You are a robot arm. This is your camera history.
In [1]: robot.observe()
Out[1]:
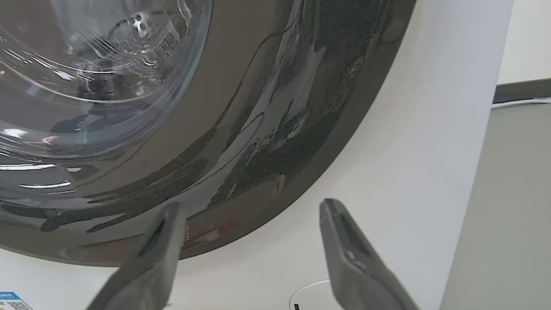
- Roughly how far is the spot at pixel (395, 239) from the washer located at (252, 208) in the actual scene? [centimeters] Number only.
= 14.2
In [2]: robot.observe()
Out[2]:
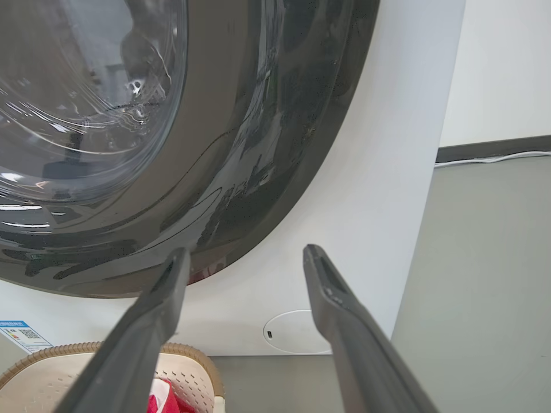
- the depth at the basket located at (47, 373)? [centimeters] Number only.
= 32.8
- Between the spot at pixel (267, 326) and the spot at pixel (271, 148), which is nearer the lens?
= spot at pixel (271, 148)
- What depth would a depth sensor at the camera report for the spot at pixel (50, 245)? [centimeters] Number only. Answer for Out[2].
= 24.2
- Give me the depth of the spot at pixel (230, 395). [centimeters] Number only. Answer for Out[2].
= 39.8
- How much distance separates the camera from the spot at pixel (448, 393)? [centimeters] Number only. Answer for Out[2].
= 39.5
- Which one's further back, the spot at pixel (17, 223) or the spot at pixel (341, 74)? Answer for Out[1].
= spot at pixel (17, 223)
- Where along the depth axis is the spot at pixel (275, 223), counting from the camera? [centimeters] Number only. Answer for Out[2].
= 22.4
